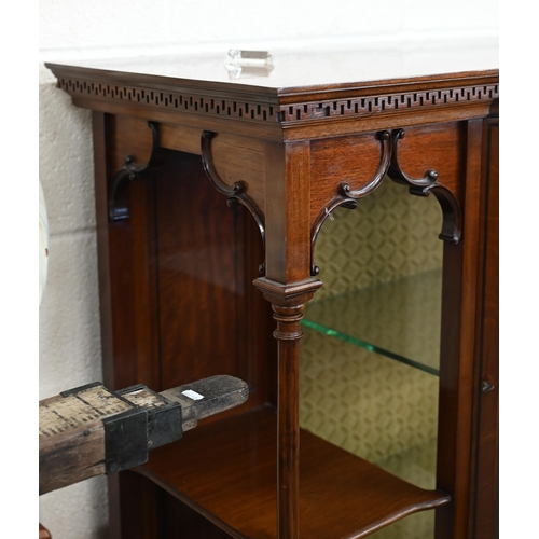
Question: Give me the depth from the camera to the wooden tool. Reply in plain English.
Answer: Around 144 cm.

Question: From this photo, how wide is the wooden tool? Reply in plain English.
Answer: Just about 10 cm.

